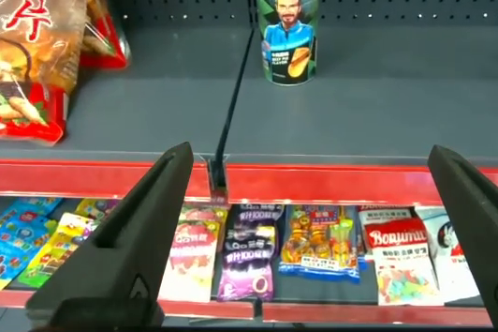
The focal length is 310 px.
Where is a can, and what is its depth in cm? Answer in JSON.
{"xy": [286, 11], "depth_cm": 30.4}
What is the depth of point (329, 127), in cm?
31.5
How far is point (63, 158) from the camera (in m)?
0.302
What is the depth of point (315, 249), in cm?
62.8
